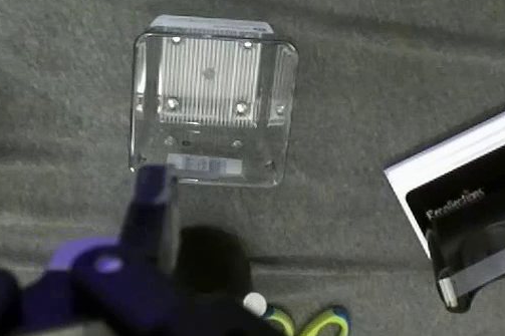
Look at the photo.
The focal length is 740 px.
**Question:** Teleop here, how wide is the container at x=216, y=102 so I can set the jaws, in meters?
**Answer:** 0.118 m

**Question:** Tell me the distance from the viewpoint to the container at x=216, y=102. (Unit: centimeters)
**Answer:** 54.0 cm

